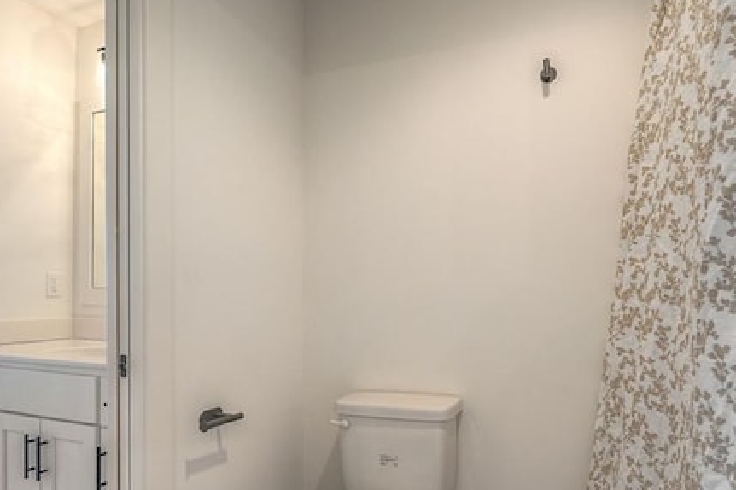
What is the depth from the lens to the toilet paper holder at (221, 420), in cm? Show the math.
Opposite edges: (197, 428), (243, 412)
True size parallel to the image plane ≈ 14.6 cm
Size in pixels = √((243 - 197)² + (428 - 412)²) = 49 px
Focal length ≈ 460 px
Distance from the camera = focal length · true size / size in pixels = 460 · 14.6 / 49 = 137.1 cm
